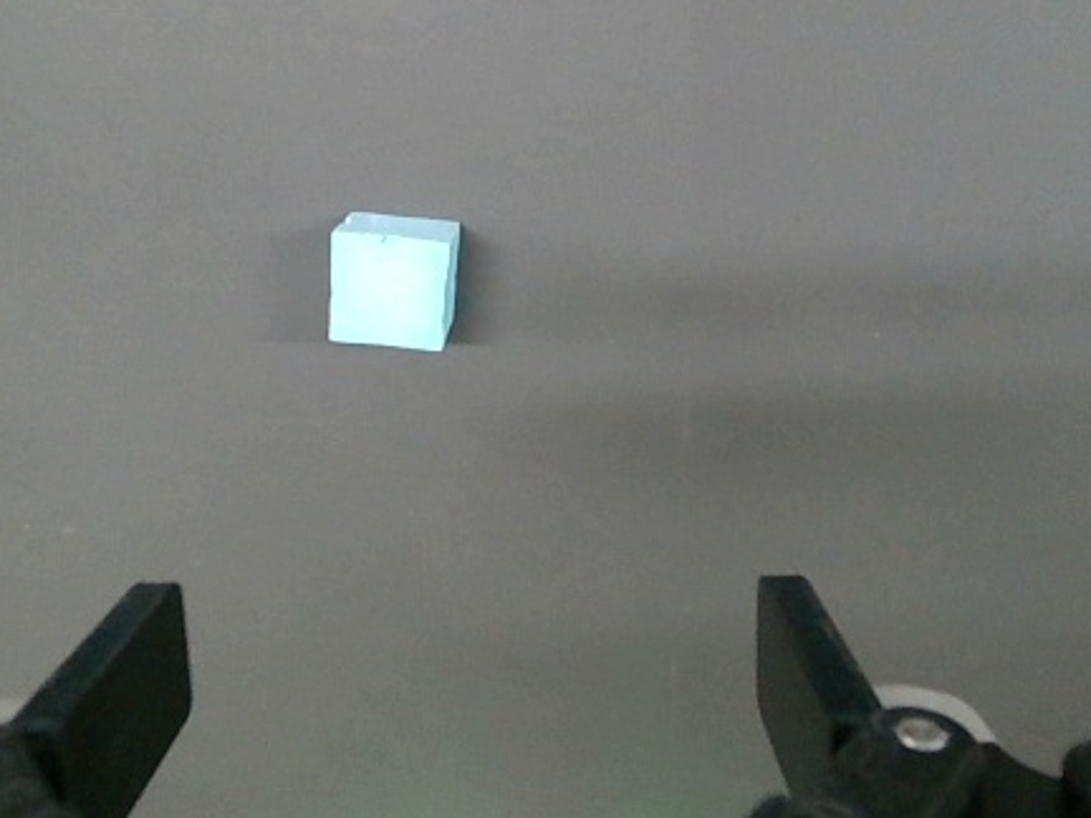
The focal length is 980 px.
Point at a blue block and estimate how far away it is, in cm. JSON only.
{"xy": [392, 263], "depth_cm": 50.4}
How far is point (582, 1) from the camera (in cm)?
53.0
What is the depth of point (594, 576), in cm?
61.1
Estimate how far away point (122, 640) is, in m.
0.131
